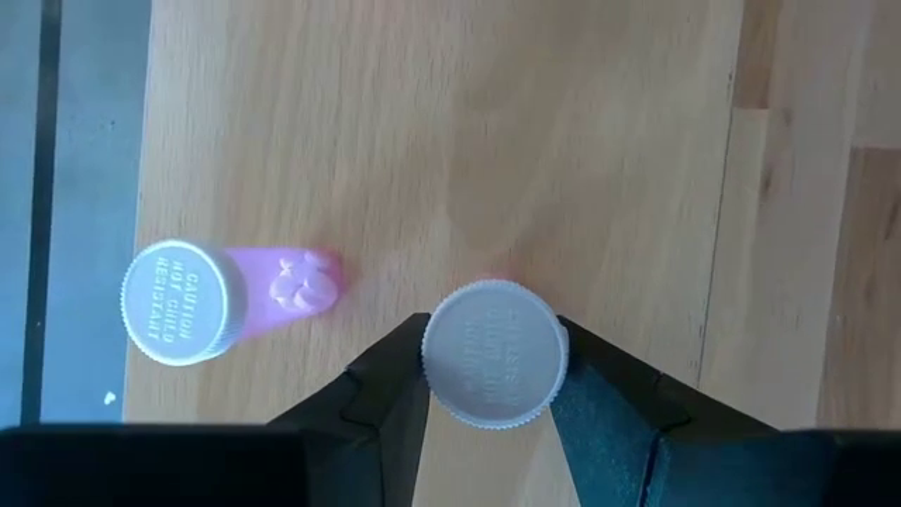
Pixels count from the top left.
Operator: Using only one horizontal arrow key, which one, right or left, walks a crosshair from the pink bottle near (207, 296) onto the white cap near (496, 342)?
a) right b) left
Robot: a) right
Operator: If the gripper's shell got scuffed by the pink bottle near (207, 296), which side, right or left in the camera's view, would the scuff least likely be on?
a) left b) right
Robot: b) right
